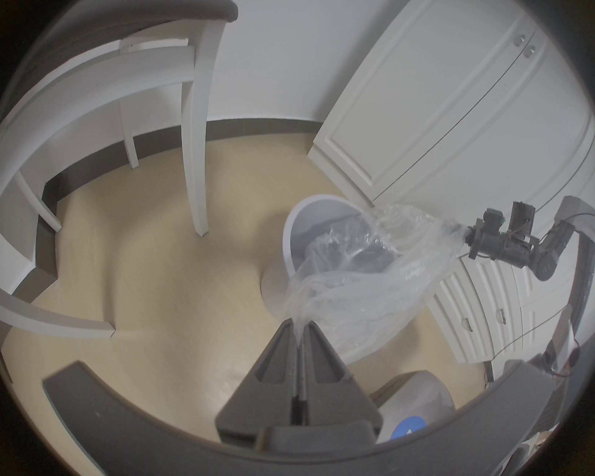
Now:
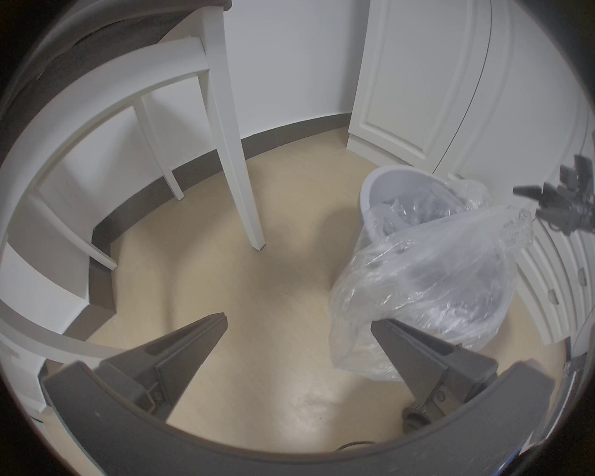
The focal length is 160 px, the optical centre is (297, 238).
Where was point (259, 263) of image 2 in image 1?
[199, 248]
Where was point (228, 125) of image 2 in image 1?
[197, 129]
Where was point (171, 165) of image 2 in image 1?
[134, 130]
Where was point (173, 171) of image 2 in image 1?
[134, 138]
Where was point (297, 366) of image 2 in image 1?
[222, 344]
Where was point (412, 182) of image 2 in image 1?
[340, 210]
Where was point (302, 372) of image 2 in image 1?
[227, 350]
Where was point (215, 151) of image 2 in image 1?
[179, 127]
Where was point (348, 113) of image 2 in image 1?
[319, 123]
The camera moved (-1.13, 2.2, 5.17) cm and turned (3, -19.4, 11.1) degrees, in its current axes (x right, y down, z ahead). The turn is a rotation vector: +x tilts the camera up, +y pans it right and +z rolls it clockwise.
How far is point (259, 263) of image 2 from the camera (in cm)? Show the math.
Match in image 1: (199, 248)
Lens distortion: too large to triangulate
Depth by eye: about 37.0 cm
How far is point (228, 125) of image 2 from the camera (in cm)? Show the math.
Match in image 1: (197, 129)
Lens distortion: too large to triangulate
Depth by eye: about 15.4 cm
